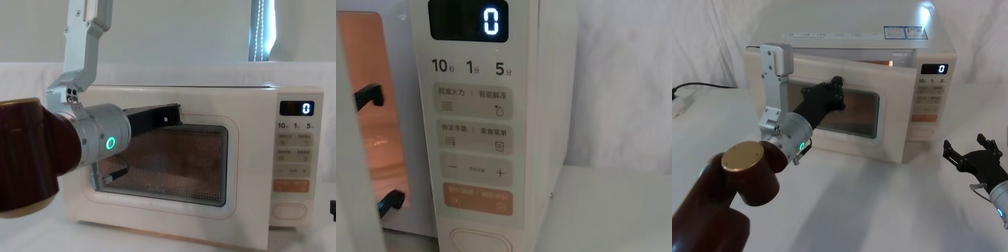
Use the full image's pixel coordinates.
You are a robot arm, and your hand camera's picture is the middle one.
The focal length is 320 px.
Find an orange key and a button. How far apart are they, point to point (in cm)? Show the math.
Orange key: at (478, 198), depth ≈ 25.4 cm
Button: at (480, 244), depth ≈ 27.5 cm
Gap in the image plane ≈ 4.2 cm
Depth gap = 27.5 − 25.4 = 2.1 cm
Straight-line distance = √(gap in the image plane² + depth gap²) = √(4.2² + 2.1²) = 4.7 cm
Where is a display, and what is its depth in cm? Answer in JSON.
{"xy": [468, 19], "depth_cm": 19.6}
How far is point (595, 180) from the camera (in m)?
0.474
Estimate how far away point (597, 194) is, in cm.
43.8
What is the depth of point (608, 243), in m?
0.346
